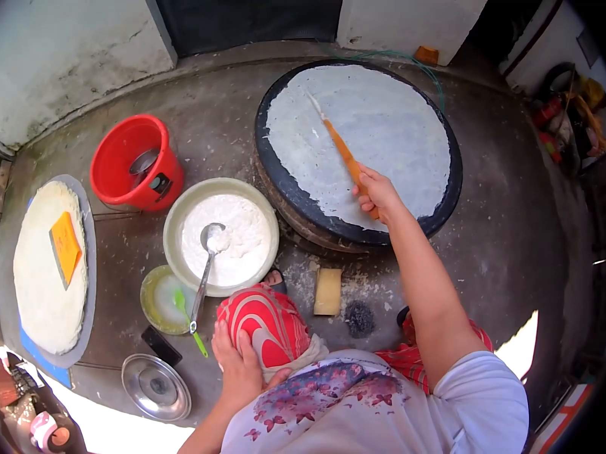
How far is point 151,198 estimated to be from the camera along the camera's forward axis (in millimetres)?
583

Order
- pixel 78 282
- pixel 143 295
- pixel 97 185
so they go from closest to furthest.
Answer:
pixel 78 282 → pixel 97 185 → pixel 143 295

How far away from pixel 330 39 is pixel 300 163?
0.973 meters

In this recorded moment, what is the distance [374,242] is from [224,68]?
104.5cm

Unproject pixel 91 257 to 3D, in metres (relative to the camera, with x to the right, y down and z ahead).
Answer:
(-0.484, 0.081, 0.371)

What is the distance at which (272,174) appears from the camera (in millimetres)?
502

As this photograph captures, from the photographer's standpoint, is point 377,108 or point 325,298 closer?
point 377,108

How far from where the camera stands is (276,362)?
323 mm

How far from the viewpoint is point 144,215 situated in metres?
0.734

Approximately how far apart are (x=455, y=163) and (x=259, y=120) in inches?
22.42

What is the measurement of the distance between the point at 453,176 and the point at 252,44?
1107mm

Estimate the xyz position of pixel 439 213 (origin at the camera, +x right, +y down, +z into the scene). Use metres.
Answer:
(0.349, -0.029, 0.523)

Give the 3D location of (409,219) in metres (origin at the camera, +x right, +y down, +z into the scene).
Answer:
(0.183, -0.010, 0.369)

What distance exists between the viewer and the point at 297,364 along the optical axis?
0.336 meters

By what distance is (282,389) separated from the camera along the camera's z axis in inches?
10.94

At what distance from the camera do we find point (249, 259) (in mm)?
679

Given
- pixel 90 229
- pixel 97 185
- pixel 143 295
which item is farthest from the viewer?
pixel 143 295

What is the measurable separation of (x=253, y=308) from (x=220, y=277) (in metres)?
0.394

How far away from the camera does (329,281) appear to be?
2.284ft

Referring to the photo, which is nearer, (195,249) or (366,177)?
(366,177)

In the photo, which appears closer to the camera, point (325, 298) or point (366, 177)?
point (366, 177)

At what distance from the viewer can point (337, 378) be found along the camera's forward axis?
0.992ft

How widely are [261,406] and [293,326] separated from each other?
0.483 feet
